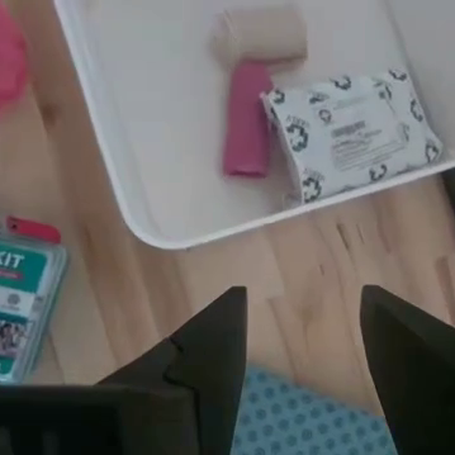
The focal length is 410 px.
Measure the width of the white black-patterned pouch from the image. 4.4 inches
What is the depth value of the white black-patterned pouch? 15.5 inches
Distance of the white black-patterned pouch seen at (352, 127) relative to the beige roll seen at (260, 32)? 5.4 inches
